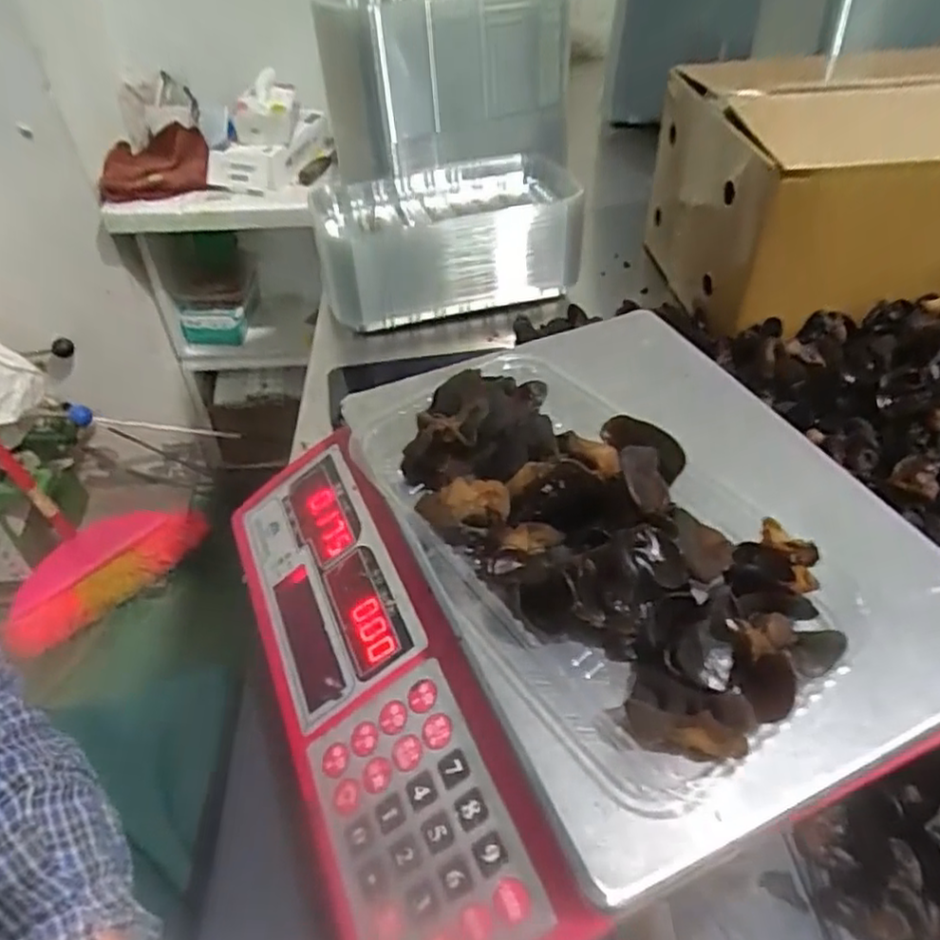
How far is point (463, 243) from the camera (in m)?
0.611
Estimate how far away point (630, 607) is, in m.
0.293
